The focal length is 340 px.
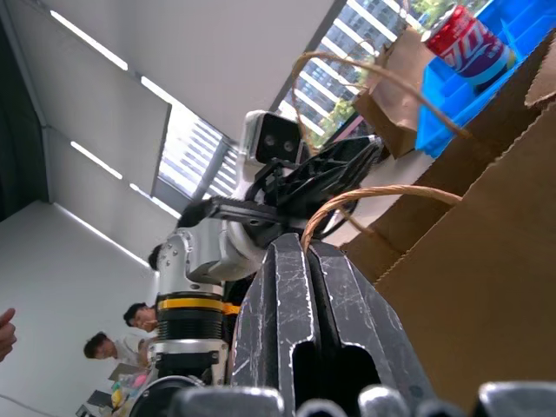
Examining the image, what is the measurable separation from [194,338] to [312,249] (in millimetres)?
242

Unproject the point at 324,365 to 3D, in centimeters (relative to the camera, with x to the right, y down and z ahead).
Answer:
(0.9, 2.8, 6.1)

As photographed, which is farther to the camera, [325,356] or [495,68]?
[495,68]

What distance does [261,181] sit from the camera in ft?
0.786

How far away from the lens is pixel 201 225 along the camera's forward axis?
0.306m

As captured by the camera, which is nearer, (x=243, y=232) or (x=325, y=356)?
(x=325, y=356)

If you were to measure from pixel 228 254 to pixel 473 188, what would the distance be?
20.0 cm

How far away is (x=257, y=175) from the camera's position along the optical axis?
246 millimetres

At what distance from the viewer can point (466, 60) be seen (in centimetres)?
45.0

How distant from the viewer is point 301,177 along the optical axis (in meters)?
0.212

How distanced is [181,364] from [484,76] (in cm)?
49.8

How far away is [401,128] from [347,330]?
0.638m

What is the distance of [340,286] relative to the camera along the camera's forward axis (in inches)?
2.73

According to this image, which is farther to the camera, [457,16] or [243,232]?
[457,16]

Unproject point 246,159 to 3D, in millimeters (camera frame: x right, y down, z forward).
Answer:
(-22, -38, 267)

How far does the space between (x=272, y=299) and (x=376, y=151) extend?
13.3 cm

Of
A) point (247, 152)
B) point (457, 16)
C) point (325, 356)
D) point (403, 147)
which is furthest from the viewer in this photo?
point (403, 147)

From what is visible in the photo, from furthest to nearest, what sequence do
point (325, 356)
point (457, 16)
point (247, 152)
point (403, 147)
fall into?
point (403, 147)
point (457, 16)
point (247, 152)
point (325, 356)

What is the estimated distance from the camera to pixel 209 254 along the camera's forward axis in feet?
0.939

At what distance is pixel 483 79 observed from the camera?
0.456 m

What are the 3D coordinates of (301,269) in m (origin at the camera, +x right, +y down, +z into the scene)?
(0.006, 0.013, 0.073)

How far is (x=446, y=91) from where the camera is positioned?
0.580 meters

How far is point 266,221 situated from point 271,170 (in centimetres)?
3.5
